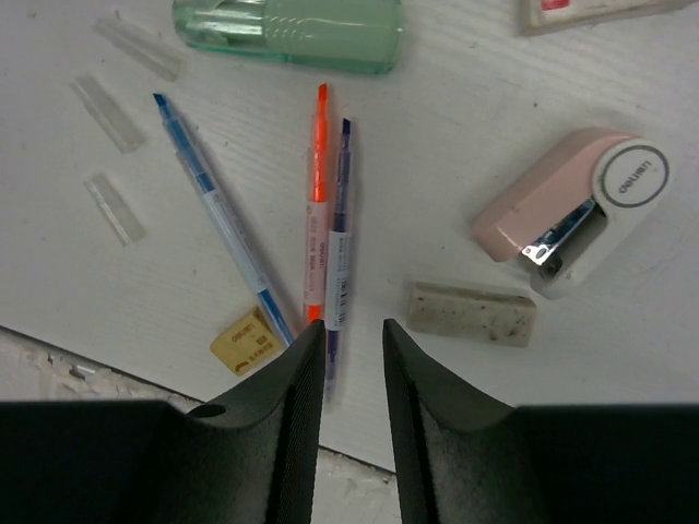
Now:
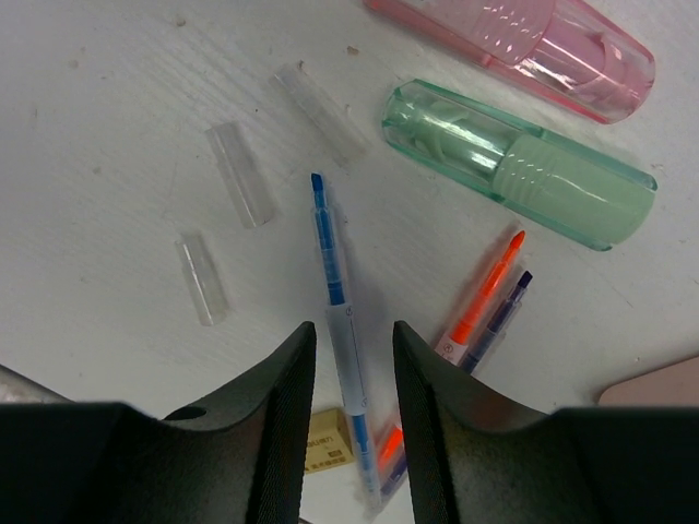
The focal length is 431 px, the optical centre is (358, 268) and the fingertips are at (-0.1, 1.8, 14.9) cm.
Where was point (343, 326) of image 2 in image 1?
[218, 212]
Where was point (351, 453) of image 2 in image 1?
[272, 334]
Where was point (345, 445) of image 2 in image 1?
[266, 329]
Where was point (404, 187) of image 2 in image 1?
[224, 82]
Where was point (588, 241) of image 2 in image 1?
[371, 68]
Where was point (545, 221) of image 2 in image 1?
[325, 61]
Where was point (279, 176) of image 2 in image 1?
[136, 106]
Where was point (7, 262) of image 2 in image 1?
out of view
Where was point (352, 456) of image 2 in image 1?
[274, 337]
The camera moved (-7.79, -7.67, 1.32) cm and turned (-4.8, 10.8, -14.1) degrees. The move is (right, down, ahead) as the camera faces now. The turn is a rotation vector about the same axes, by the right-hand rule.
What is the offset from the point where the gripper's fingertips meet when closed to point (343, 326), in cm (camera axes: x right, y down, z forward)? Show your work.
Match in image 1: (218, 212)
Lens distortion: small
Without the rotation = (218, 212) rotated by (4.8, -10.8, 14.1) degrees = (143, 122)
Parallax in y = 122 - 326 = -204 px
Pixels from centre = 122 - 268 = -146 px
Depth = (focal length × move down - pixels from centre × move ahead) / parallax = (431 × (-7.67) - (-146) × 1.32) / (-204) = (-3305.77 - (-192.72)) / (-204) = -3113.05 / (-204) = 15.3 cm
Right of the camera = (x - centre x) × depth / focal length = (343 - 358) × 15.3 / 431 = -0.5 cm
Down from the camera = (y - centre y) × depth / focal length = (326 - 268) × 15.3 / 431 = 2.1 cm
From the fingertips = (right, down, depth) - fingertips = (-0.5, 2.1, 15.3) - (-0.1, 1.8, 14.9) = (-0.4, 0.3, 0.4) cm
Would closing now pinch that exact spot? yes
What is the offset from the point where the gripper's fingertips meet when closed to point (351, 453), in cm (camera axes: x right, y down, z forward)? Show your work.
Match in image 1: (272, 334)
Lens distortion: small
Without the rotation = (272, 334) rotated by (4.8, -10.8, 14.1) degrees = (175, 266)
Parallax in y = 266 - 453 = -187 px
Pixels from centre = 266 - 268 = -2 px
Depth = (focal length × move down - pixels from centre × move ahead) / parallax = (431 × (-7.67) - (-2) × 1.32) / (-187) = (-3305.77 - (-2.64)) / (-187) = -3303.13 / (-187) = 17.7 cm
Right of the camera = (x - centre x) × depth / focal length = (351 - 358) × 17.7 / 431 = -0.3 cm
Down from the camera = (y - centre y) × depth / focal length = (453 - 268) × 17.7 / 431 = 7.6 cm
From the fingertips = (right, down, depth) - fingertips = (-0.3, 7.6, 17.7) - (-0.1, 1.8, 14.9) = (-0.2, 5.8, 2.8) cm
Would closing now pinch that exact spot? no
